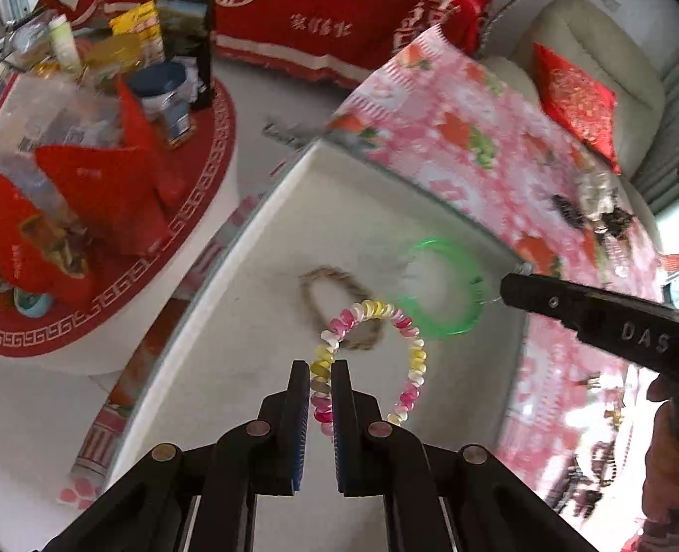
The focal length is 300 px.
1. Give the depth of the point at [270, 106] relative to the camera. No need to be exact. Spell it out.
ninety-seven centimetres
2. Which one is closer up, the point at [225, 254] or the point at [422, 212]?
the point at [225, 254]
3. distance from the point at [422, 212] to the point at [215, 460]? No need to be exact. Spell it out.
twenty-two centimetres
